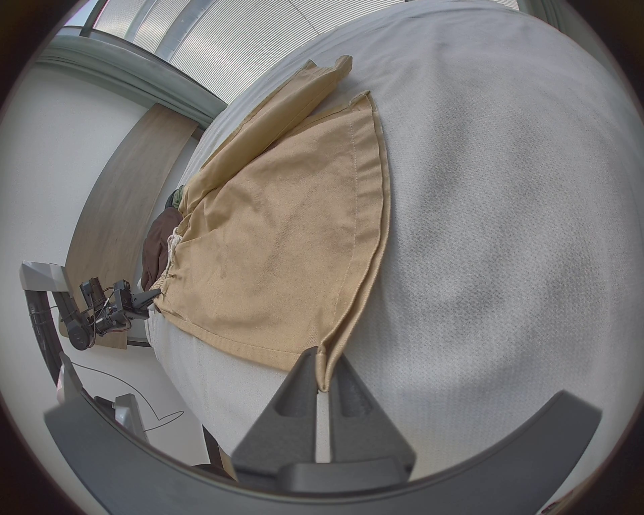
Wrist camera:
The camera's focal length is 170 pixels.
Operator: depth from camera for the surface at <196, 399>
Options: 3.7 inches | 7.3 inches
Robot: 7.3 inches
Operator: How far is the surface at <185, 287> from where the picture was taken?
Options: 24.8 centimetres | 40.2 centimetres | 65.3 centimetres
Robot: 24.8 centimetres
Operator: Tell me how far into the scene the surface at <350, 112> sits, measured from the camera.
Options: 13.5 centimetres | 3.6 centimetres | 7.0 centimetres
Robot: 13.5 centimetres
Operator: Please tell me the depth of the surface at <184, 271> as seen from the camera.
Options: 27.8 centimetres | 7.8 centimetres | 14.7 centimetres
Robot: 27.8 centimetres
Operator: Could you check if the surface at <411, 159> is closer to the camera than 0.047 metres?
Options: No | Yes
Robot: No
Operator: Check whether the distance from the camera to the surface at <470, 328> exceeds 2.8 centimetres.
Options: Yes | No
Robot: Yes
